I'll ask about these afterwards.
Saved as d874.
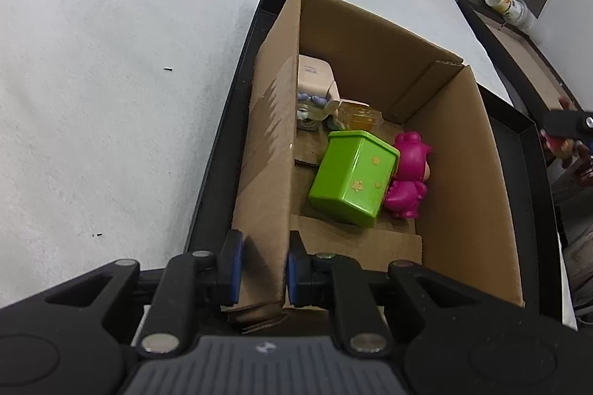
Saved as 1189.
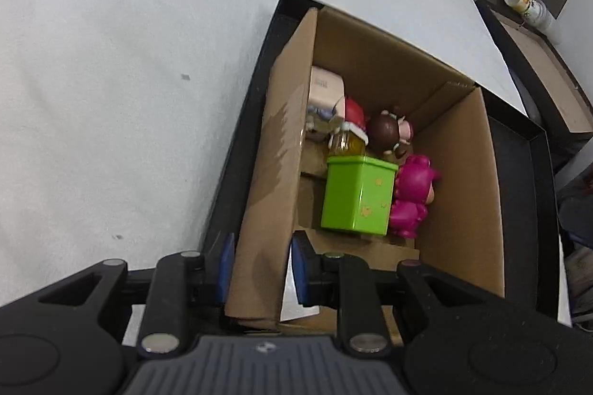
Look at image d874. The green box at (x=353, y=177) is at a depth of 21 centimeters.
